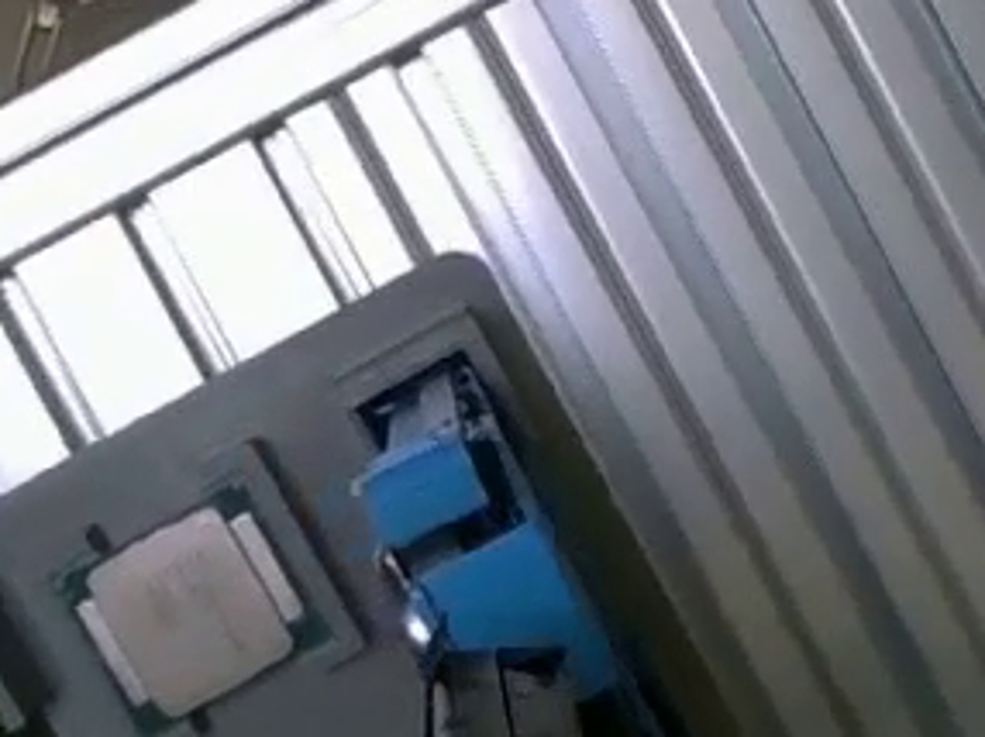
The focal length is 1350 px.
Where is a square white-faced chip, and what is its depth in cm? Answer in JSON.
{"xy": [187, 604], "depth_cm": 32.6}
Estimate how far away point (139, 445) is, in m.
0.34
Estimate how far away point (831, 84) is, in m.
0.34
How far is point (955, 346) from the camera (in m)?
0.34
